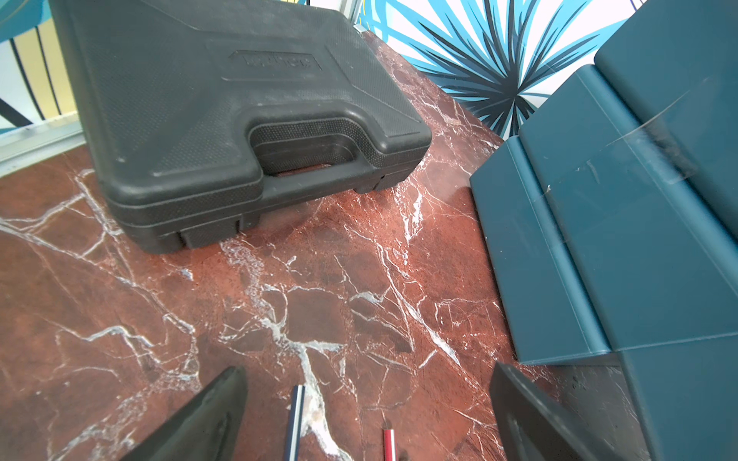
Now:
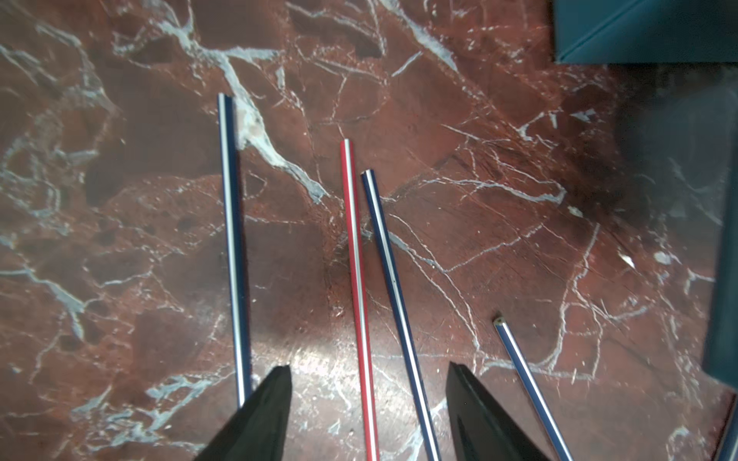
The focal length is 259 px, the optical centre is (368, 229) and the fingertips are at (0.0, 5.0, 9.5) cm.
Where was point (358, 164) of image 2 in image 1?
[396, 450]
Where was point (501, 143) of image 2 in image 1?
[497, 427]
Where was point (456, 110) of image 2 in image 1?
[463, 398]
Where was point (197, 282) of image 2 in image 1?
out of view
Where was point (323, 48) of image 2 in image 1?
[373, 344]
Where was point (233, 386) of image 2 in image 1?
out of view
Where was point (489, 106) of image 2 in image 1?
[484, 394]
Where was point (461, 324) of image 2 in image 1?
out of view
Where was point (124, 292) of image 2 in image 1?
out of view
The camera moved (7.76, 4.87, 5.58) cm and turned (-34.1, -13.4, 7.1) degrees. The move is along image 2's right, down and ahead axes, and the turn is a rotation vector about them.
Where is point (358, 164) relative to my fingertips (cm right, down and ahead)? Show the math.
In image 1: (396, 450)
Lens distortion: small
With the camera's turn undone = (396, 450) rotated by (34.1, 13.4, -7.1) degrees = (461, 256)
Parallax in x = 461 − 358 = 103 px
Pixels from centre = 461 − 368 = 93 px
Depth = (focal length × move right − pixels from centre × move ahead) / parallax = (259 × 7.76 − 93 × 5.58) / 103 = (2009.84 − 518.94) / 103 = 1490.9 / 103 = 14.5 cm
Right of the camera ≈ -0.6 cm
Down from the camera ≈ -3.4 cm
Offset = (right, down, depth) − fingertips = (-0.6, -3.4, 14.5) − (0.0, 5.0, 9.5) = (-0.6, -8.4, 5.0) cm
Between the fingers? no
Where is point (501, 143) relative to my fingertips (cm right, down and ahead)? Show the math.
In image 1: (497, 427)
Lens distortion: small, but non-square pixels can throw off triangulation
Estimated depth ≈ 15.6 cm
Right of the camera ≈ 8.0 cm
Down from the camera ≈ -4.9 cm
Offset = (right, down, depth) − fingertips = (8.0, -4.9, 15.6) − (0.0, 5.0, 9.5) = (8.0, -9.9, 6.1) cm
Between the fingers? no
